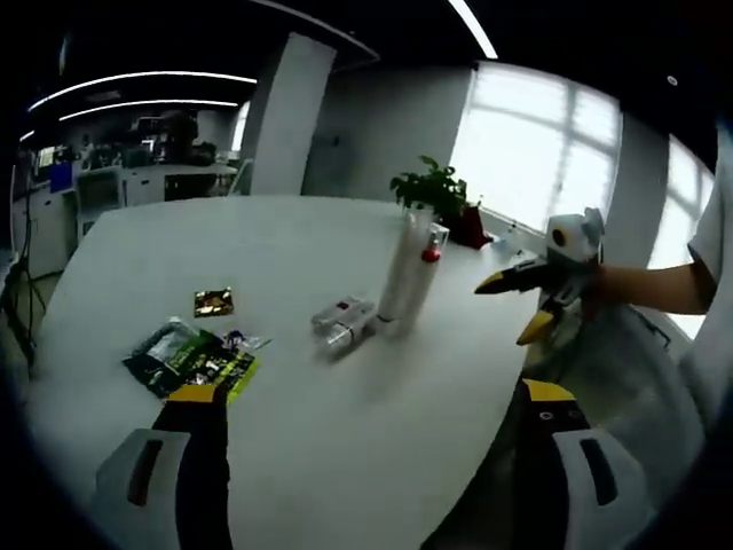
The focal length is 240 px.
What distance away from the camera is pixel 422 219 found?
292 millimetres

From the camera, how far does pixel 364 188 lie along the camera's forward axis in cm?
313.5

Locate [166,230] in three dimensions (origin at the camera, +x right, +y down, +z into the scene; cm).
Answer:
(-56.5, -12.2, 48.4)

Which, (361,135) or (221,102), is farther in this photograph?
(221,102)

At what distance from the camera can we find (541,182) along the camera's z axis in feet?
6.092

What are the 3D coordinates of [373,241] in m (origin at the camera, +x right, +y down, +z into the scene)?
(0.007, -0.109, 0.776)

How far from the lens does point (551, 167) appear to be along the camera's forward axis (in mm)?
1745

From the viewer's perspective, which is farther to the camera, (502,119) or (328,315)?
(502,119)

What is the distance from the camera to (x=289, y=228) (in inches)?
27.64

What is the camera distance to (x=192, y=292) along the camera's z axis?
31.7 centimetres

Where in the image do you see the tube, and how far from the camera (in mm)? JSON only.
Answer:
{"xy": [403, 269], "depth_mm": 302}

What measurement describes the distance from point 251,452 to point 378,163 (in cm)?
320.9

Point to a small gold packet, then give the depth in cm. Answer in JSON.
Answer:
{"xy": [213, 303], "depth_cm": 31.5}

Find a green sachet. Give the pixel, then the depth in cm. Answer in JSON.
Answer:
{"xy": [189, 358], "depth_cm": 21.2}

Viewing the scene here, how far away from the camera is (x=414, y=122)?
251.5cm

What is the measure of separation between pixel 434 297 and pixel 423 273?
0.635ft

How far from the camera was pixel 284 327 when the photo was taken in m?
0.319

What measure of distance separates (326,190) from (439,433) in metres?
3.697

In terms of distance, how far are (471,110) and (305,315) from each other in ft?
9.310
